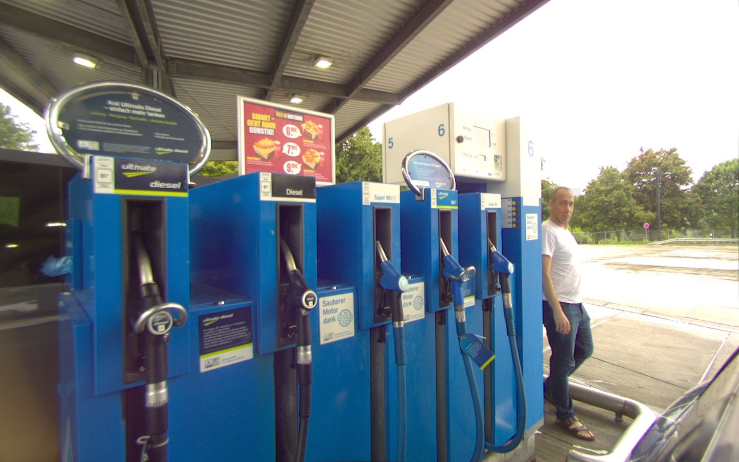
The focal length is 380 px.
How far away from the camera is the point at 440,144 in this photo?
6.32 feet

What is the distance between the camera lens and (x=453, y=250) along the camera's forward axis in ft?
85.1

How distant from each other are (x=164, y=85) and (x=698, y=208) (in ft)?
205

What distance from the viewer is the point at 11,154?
1.85 metres

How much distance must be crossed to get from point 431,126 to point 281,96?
0.92 metres

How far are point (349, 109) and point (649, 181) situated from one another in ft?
216

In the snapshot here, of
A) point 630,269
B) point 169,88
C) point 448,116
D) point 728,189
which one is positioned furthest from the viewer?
point 728,189

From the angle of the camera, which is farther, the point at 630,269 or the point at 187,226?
the point at 630,269

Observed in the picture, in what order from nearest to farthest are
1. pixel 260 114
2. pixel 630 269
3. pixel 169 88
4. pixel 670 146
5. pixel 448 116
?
pixel 169 88
pixel 260 114
pixel 448 116
pixel 630 269
pixel 670 146

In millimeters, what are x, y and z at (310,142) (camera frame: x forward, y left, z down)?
(1495, 213, -316)

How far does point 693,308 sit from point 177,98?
30.3ft

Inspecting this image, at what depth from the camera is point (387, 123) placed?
2.27 m

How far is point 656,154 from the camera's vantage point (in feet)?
162

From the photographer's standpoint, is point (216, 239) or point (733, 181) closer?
point (216, 239)

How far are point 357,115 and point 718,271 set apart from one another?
18.1 metres

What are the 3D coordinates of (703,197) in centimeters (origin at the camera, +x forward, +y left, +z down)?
(4788, -4242, -347)

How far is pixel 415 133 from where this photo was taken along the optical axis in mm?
2055

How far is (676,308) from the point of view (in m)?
7.14

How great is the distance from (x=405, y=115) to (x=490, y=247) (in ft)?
3.14

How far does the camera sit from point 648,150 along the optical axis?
5228cm

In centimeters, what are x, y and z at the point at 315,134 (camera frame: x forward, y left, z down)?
(155, 20, -36)

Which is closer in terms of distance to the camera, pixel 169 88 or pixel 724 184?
pixel 169 88

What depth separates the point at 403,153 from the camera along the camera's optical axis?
6.74 ft
